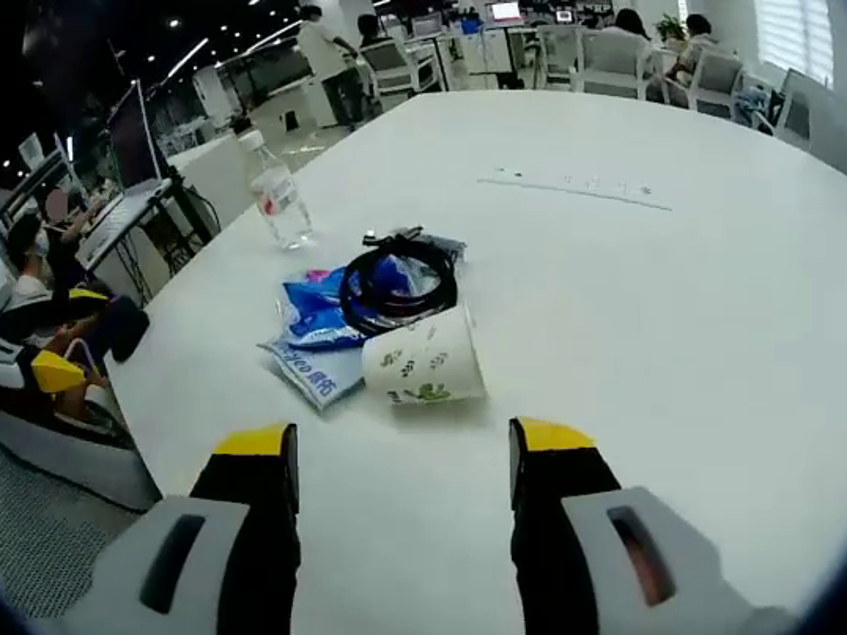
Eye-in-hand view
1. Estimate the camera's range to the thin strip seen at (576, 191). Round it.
Close to 40 cm.
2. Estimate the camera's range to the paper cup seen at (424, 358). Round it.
Close to 21 cm.
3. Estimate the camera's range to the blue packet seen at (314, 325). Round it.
Close to 31 cm.
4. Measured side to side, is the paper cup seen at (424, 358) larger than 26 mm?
Yes
